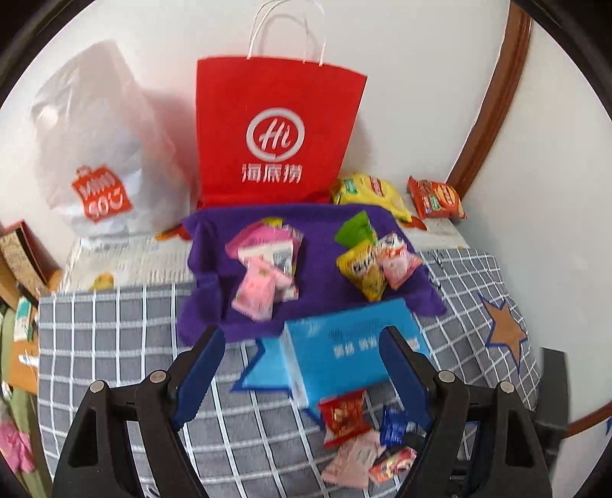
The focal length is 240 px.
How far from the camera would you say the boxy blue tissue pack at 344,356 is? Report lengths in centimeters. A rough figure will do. ~22 centimetres.
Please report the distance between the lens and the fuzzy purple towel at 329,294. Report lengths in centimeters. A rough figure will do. ~32 centimetres.
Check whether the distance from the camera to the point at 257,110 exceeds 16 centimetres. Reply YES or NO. YES.
